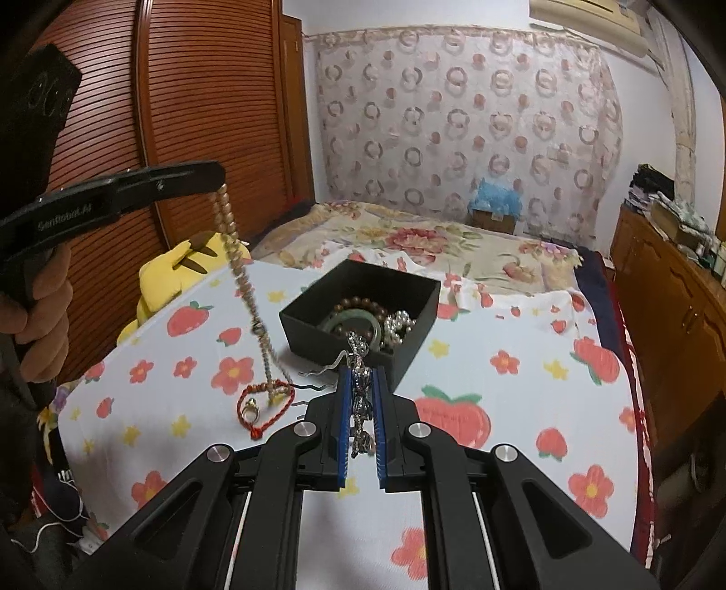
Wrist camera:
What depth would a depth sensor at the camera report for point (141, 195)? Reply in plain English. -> Roughly 9.2 cm from the viewpoint.
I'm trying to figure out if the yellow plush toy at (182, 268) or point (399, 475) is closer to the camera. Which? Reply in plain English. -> That's point (399, 475).
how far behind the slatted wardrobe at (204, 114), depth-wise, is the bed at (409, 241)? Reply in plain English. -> That's about 45.5 cm.
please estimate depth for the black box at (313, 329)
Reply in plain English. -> Approximately 25.7 cm.
